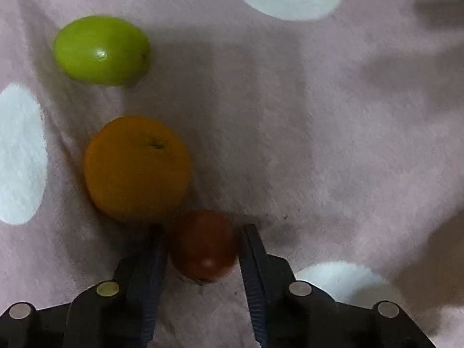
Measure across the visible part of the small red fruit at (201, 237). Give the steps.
Physical span ≈ 2.8 cm
Edges: (195, 209), (211, 282)
Span in pixels = √((211 − 195)² + (282 − 209)²) = 75 px
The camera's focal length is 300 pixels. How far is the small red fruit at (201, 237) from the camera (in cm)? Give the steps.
Distance from the camera = focal length × physical span ÷ span in pixels = 300 × 2.8 ÷ 75 = 11.2 cm
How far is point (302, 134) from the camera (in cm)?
12.8
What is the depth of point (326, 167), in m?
0.123
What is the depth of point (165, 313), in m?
0.105
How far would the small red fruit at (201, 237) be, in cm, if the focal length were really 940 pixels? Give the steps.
Distance from the camera = focal length × physical span ÷ span in pixels = 940 × 2.8 ÷ 75 = 35.1 cm
